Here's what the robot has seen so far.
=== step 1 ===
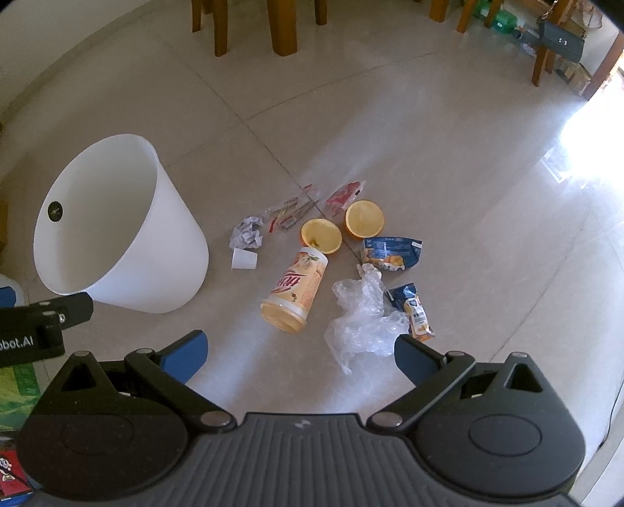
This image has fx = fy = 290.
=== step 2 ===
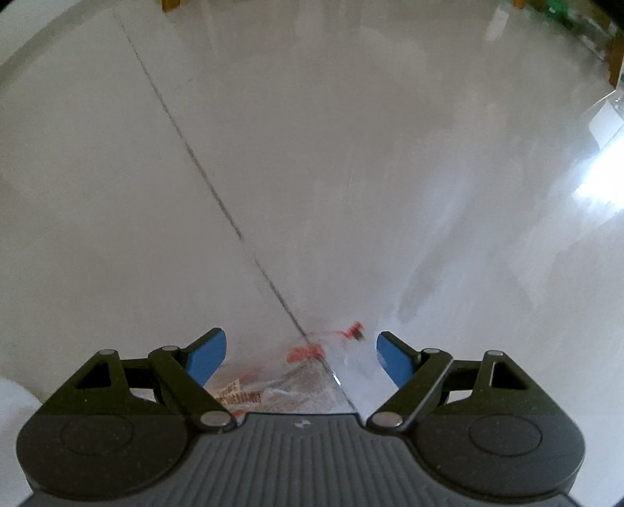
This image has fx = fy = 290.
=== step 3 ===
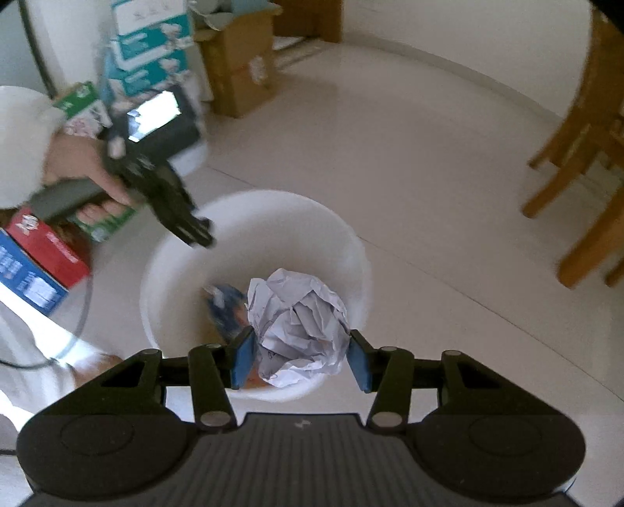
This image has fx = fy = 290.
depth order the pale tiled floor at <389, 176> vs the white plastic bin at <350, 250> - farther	the pale tiled floor
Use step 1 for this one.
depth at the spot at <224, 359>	51.0 cm
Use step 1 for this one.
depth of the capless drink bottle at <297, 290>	46.8 cm
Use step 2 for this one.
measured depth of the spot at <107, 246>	21.5 cm
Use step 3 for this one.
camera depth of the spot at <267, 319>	12.8 cm
